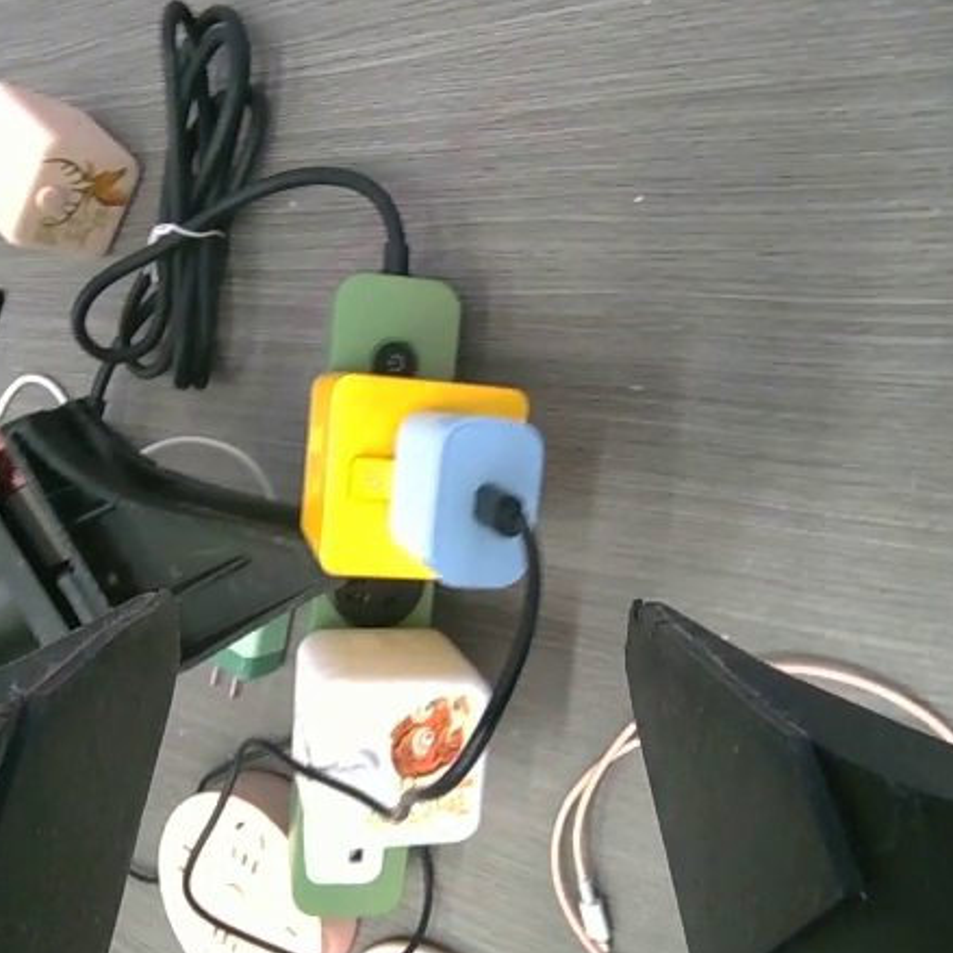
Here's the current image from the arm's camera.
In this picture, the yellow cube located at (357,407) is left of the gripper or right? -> left
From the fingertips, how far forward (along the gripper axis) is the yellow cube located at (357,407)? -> approximately 10 cm
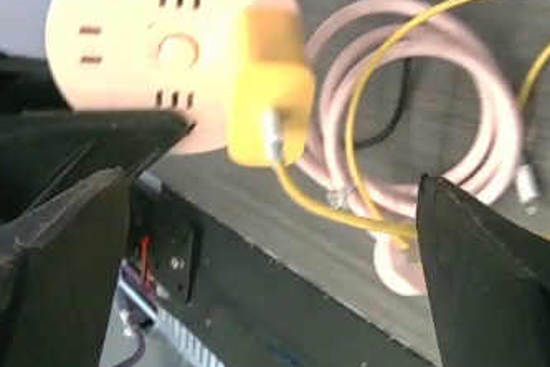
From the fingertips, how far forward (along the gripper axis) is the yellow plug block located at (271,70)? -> approximately 6 cm
